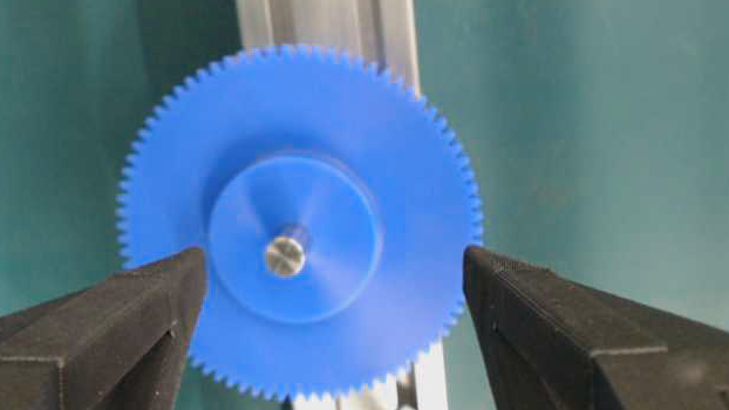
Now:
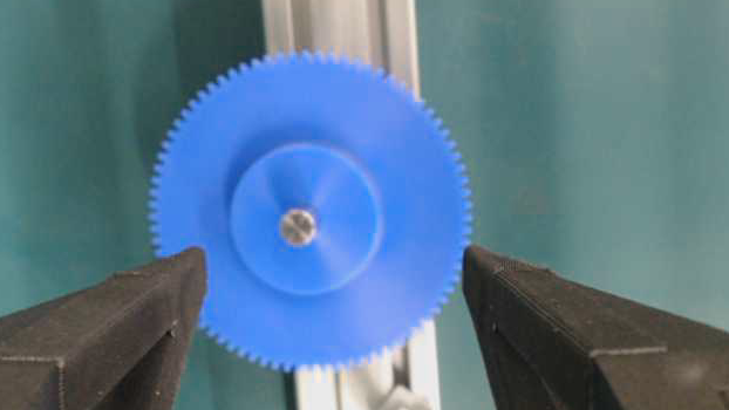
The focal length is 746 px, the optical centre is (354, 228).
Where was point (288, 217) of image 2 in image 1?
[273, 246]
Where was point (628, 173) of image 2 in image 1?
[654, 163]
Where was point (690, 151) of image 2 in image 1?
[724, 136]
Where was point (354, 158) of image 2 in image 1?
[347, 168]
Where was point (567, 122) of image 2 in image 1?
[586, 107]
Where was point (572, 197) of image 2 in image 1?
[592, 190]
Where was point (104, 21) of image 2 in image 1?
[59, 8]
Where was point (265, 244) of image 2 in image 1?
[249, 269]
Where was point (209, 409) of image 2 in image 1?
out of view
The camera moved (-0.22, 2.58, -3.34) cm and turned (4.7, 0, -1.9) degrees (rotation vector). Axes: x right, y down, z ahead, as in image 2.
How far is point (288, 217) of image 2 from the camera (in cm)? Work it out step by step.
Same point in image 1: (273, 246)
Lens distortion: small
With the camera's turn undone = (273, 246) rotated by (-4.7, 0, 1.9) degrees = (271, 305)
Parallax in y = 305 - 217 = 88 px
Pixels from centre = 305 - 228 = 77 px
Depth = (focal length × move down - pixels from centre × move ahead) / parallax = (746 × 2.58 - 77 × (-3.34)) / 88 = (1924.68 - (-257.18)) / 88 = 2181.86 / 88 = 24.8 cm
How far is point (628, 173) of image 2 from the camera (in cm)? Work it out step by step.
Same point in image 1: (654, 163)
Lens distortion: small
With the camera's turn undone = (654, 163) rotated by (-4.7, 0, 1.9) degrees = (654, 234)
Parallax in y = 234 - 173 = 61 px
Pixels from centre = 234 - 228 = 6 px
Depth = (focal length × move down - pixels from centre × move ahead) / parallax = (746 × 2.58 - 6 × (-3.34)) / 61 = (1924.68 - (-20.04)) / 61 = 1944.72 / 61 = 31.9 cm
